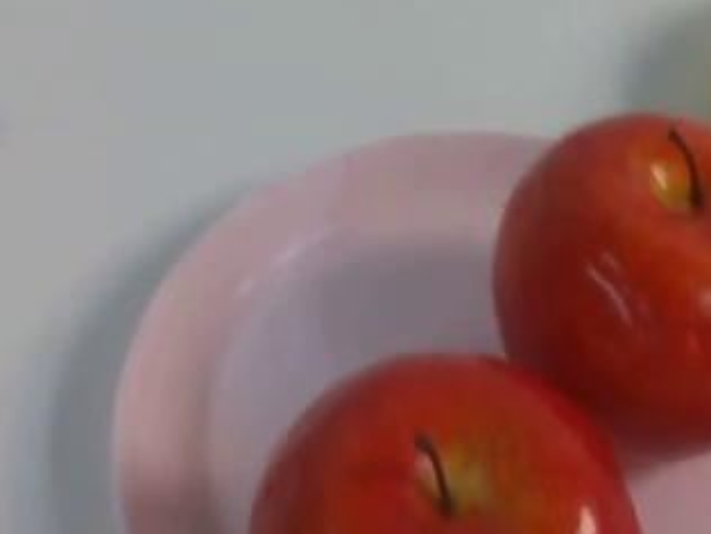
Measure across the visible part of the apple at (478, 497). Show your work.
Actual size ≈ 7.2 cm
Endpoints: (257, 497), (630, 497)
Size in the image = 630 - 257 = 373 px
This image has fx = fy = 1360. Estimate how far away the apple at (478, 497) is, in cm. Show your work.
Distance = focal length · actual size / size in the image = 1360 · 7.2 / 373 = 26.3 cm
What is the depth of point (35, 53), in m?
0.443
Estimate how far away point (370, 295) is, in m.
0.374
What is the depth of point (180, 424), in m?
0.339
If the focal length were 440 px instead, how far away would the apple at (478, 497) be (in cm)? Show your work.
Distance = focal length · actual size / size in the image = 440 · 7.2 / 373 = 8.5 cm
